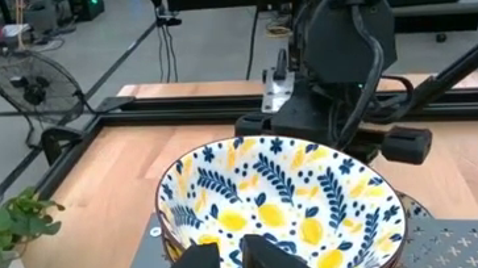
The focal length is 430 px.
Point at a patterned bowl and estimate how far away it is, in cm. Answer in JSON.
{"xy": [279, 188], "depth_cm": 24.2}
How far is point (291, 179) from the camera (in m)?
0.24
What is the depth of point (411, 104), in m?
0.62
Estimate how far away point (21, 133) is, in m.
2.69
